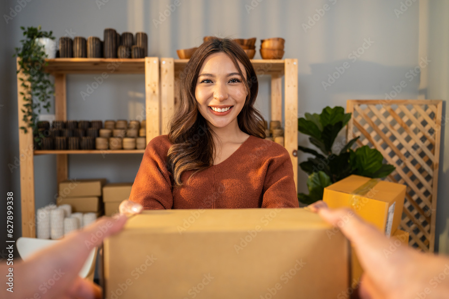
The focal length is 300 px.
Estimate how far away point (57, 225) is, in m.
1.920
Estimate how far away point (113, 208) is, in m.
2.104
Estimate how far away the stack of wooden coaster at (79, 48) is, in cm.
195.2
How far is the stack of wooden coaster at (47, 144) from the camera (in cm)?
196.7
